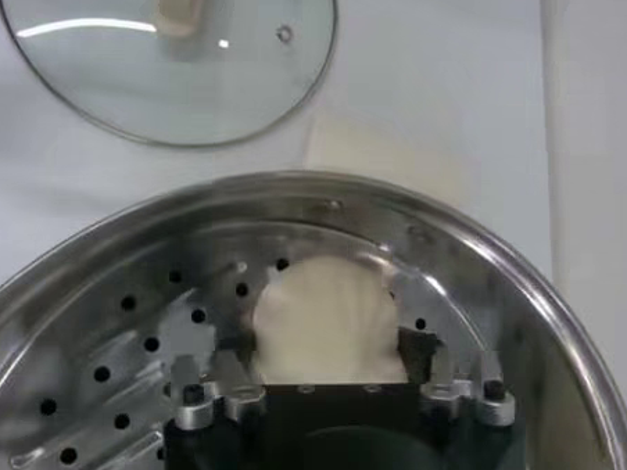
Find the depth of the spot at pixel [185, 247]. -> 22.0 cm.
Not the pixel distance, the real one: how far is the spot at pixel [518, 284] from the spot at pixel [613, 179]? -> 35.5 cm.
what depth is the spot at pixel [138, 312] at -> 21.5 cm.
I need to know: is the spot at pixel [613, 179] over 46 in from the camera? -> Nope.
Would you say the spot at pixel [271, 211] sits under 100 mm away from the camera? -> Nope.
